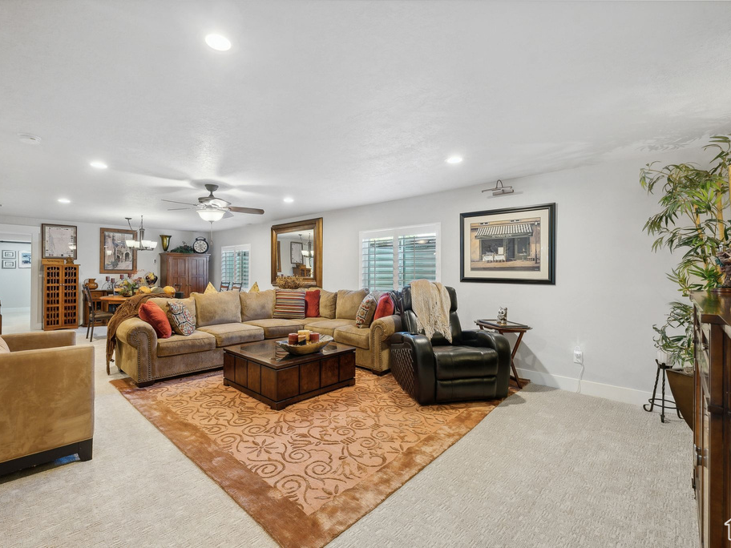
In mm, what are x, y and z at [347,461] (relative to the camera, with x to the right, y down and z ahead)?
(-125, 1247, 2315)

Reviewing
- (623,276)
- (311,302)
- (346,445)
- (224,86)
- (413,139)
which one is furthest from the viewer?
(311,302)

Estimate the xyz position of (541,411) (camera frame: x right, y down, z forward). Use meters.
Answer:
(1.61, 1.26, 3.27)

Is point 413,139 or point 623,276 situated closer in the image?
point 413,139

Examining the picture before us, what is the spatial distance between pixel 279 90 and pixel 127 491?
2569mm

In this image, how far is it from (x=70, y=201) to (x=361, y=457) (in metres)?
6.12

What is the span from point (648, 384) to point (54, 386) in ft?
16.1

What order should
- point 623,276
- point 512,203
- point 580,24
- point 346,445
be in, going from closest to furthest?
point 580,24 → point 346,445 → point 623,276 → point 512,203

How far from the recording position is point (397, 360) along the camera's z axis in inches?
149

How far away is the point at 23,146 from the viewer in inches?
119

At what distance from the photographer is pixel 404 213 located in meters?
5.36

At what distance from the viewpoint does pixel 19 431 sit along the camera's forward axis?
1988 millimetres

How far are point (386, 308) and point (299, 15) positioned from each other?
3.53 metres

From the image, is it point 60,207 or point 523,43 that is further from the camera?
point 60,207

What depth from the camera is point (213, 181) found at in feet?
14.2

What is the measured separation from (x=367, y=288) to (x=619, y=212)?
3.42 meters

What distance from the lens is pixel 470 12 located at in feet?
5.13

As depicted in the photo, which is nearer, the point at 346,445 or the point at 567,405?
the point at 346,445

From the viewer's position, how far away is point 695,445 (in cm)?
185

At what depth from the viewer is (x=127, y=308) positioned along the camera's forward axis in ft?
13.5

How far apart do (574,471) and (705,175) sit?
2.26m

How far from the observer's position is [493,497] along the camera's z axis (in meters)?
2.00

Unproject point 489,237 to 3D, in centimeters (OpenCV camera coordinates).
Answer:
(154, -46, 445)
